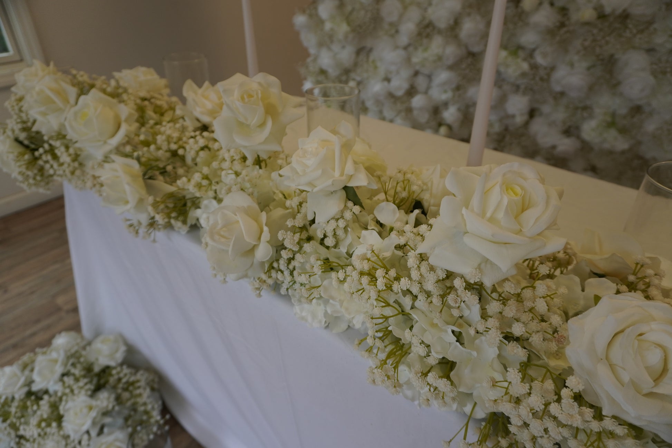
### Tell me how much more distant point (251, 240) is than point (543, 337).
Approx. 0.089 meters

### If you stretched a string from the white rose in foreground at (493, 221) straight to the glass candle holder at (333, 106), how long would it be?
Approx. 0.369 meters

### Check whether the white rose in foreground at (493, 221) lies at a greater depth than the glass candle holder at (333, 106). Reply YES or NO.
NO

### Range to point (606, 219)?
Approx. 0.744 meters

### I'd like the distance from the camera to point (19, 136).
Approx. 0.851 meters

### I'd like to know the distance between point (19, 136) and point (543, 337).
Approx. 0.905 meters

